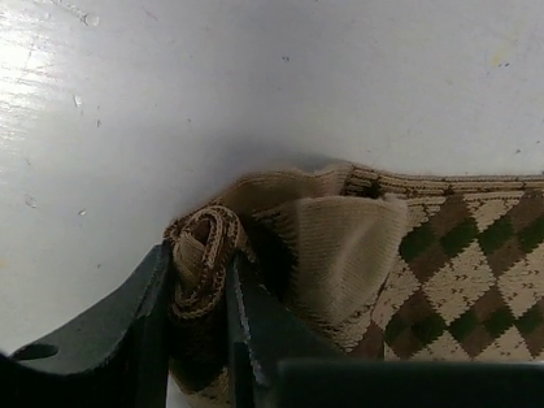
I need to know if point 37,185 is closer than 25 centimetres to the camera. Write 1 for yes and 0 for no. 1
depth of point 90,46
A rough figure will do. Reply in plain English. Point 90,46 lies at roughly 13 centimetres from the camera.
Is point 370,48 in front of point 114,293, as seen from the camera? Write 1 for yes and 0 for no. 0
